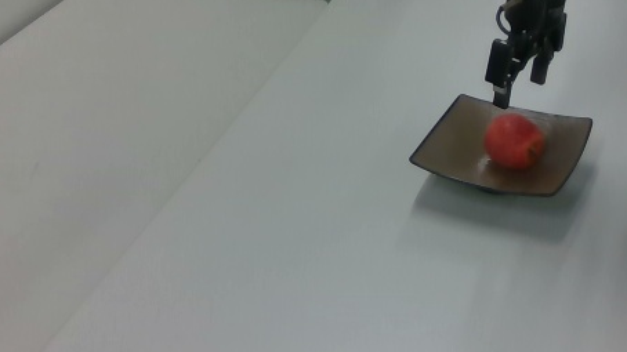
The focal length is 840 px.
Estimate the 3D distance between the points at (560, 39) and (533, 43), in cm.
8.7
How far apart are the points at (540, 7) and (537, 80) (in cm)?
16.2
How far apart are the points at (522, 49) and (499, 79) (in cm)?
5.0
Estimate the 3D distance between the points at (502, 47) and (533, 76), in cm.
14.3
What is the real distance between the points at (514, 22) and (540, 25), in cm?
3.4
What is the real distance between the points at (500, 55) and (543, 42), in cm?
8.0
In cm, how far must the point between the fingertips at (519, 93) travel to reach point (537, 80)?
4.3
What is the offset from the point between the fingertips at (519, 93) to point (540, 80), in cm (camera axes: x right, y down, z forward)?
3.4, -2.0, 1.9
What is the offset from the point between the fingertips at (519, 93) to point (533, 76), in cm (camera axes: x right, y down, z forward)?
2.6, -2.7, 2.4
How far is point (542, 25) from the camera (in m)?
1.081
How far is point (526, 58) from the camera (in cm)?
111.5
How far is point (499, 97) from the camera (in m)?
1.141
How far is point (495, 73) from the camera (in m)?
1.121
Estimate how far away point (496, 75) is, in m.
1.116
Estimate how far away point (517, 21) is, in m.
1.089
